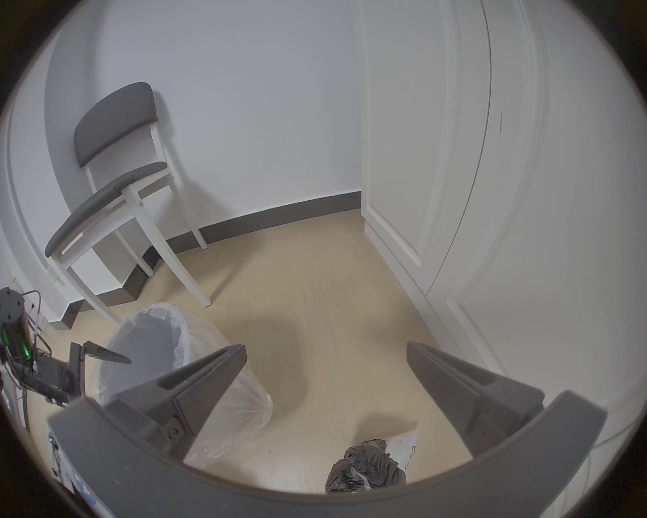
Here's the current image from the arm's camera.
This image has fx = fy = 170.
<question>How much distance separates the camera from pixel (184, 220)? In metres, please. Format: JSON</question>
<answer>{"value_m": 0.66}</answer>
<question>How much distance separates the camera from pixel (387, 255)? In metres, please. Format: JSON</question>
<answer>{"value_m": 0.55}</answer>
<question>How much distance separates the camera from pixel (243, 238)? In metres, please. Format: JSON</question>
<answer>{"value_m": 0.78}</answer>
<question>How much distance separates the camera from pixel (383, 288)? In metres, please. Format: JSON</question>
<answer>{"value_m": 0.50}</answer>
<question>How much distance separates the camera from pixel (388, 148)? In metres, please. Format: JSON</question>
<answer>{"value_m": 0.36}</answer>
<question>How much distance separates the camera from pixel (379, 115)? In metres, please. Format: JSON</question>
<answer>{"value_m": 0.34}</answer>
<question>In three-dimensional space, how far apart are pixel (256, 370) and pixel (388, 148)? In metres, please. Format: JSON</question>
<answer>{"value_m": 0.62}</answer>
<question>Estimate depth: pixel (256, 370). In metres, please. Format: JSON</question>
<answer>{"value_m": 0.36}</answer>
